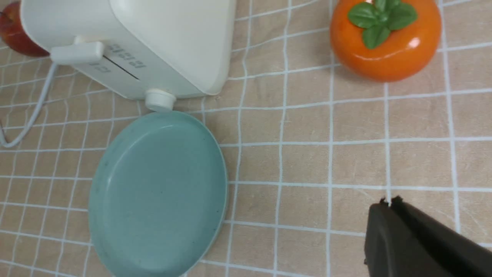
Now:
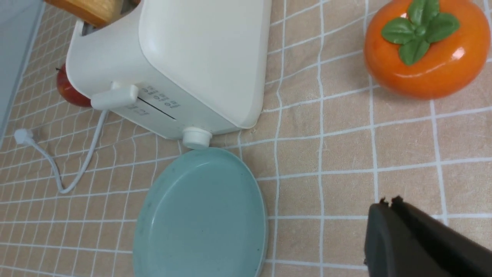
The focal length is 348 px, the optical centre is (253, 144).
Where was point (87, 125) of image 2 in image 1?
[33, 76]
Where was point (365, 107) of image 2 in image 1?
[326, 83]
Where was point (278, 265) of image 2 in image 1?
[237, 225]
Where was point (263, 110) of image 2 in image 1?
[228, 78]
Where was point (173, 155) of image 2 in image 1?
[131, 115]
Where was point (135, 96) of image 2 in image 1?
[101, 54]
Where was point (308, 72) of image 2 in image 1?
[275, 43]
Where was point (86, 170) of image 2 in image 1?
[33, 124]
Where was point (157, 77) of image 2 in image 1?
[126, 37]
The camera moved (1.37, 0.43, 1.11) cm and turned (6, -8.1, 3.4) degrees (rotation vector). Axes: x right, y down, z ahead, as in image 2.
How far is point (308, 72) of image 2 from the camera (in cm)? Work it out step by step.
Same point in image 1: (275, 43)
Lens distortion: small
Without the rotation = (275, 43) rotated by (-6, 8.1, -3.4) degrees = (319, 78)
Disparity in x = 319 - 308 = 11 px
Pixels from centre = 319 - 253 = 66 px
Depth = (focal length * move right - pixels from centre * move ahead) / disparity = (348 * 1.37 - 66 * 1.11) / 11 = (476.76 - 73.26) / 11 = 403.5 / 11 = 36.7 cm
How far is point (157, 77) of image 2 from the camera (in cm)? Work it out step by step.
Same point in image 1: (126, 37)
Lens distortion: small
Without the rotation = (126, 37) rotated by (-6, 8.1, -3.4) degrees = (177, 85)
Disparity in x = 177 - 157 = 20 px
Pixels from centre = 177 - 253 = -76 px
Depth = (focal length * move right - pixels from centre * move ahead) / disparity = (348 * 1.37 - (-76) * 1.11) / 20 = (476.76 - (-84.36)) / 20 = 561.12 / 20 = 28.1 cm
